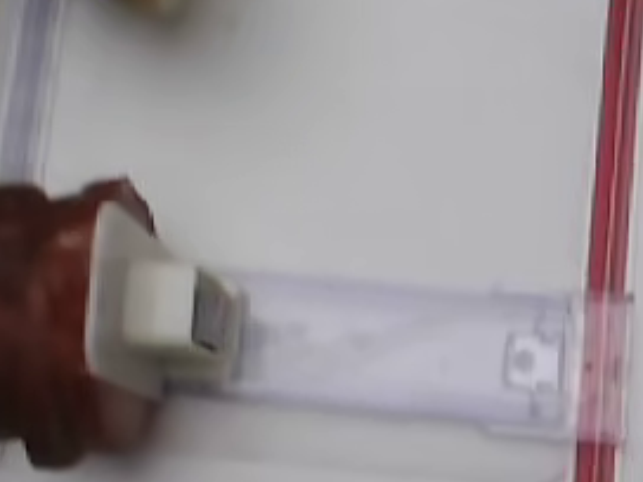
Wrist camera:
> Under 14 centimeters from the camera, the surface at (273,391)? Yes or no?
No.
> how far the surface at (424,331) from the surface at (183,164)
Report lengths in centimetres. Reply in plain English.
Straight-line distance, the surface at (424,331) to the surface at (183,164): 8 centimeters.
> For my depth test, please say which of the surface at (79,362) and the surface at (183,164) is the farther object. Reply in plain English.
Between the surface at (79,362) and the surface at (183,164), the one lying at greater depth is the surface at (183,164).
